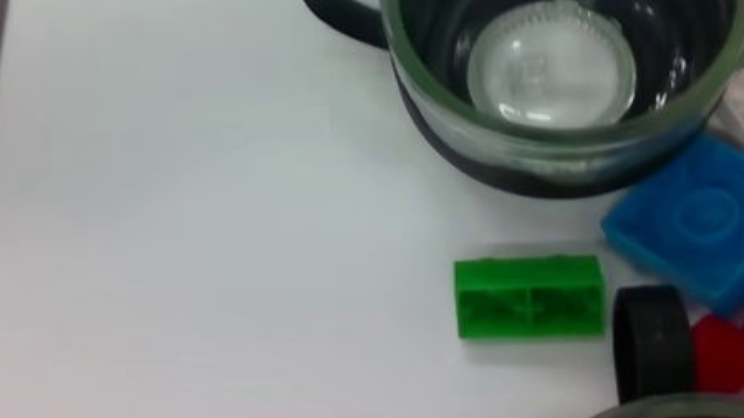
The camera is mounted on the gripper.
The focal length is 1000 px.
<question>I'm about to grab the green block at x=527, y=299. How wide is it?</question>
<answer>1.8 cm.</answer>
<question>Report the depth value at the green block at x=527, y=299.
Options: 22.3 cm | 13.7 cm | 36.2 cm</question>
<answer>22.3 cm</answer>
<question>What's the z-distance of the blue block at x=706, y=223 from the camera?
Options: 34.7 cm | 14.3 cm | 22.3 cm</question>
<answer>22.3 cm</answer>
